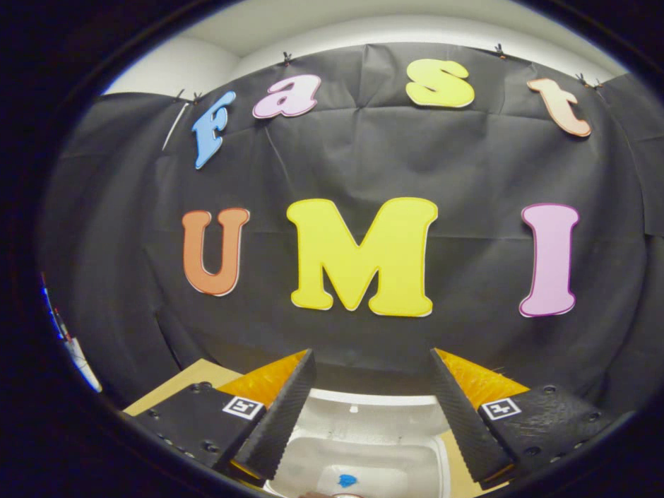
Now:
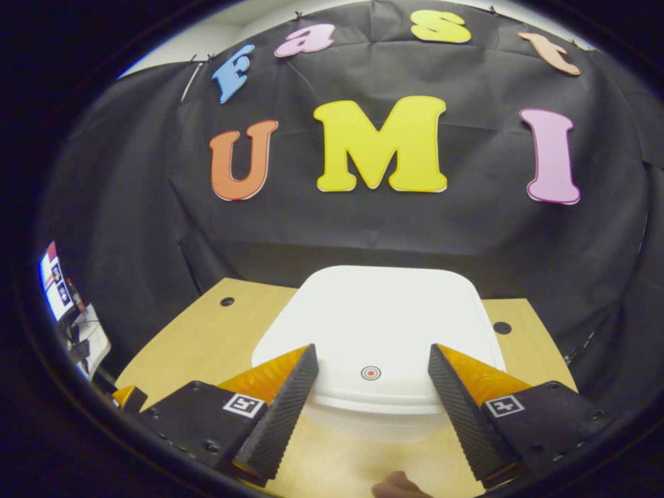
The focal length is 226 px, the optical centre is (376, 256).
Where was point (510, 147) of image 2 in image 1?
[506, 260]
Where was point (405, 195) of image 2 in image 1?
[386, 318]
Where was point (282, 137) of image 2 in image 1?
[254, 234]
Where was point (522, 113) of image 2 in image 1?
[524, 212]
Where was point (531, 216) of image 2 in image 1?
[520, 332]
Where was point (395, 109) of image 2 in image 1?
[379, 217]
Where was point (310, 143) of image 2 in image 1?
[283, 247]
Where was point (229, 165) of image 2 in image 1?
[201, 253]
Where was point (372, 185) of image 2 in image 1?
[350, 307]
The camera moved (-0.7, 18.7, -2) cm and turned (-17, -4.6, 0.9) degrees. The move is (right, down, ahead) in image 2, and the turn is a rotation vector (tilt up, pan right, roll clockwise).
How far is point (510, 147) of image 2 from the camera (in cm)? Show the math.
Match in image 1: (506, 260)
Lens distortion: too large to triangulate
Depth by eye ~ 42.5 cm
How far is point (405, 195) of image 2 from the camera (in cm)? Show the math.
Match in image 1: (386, 318)
Lens distortion: too large to triangulate
Depth by eye ~ 56.0 cm
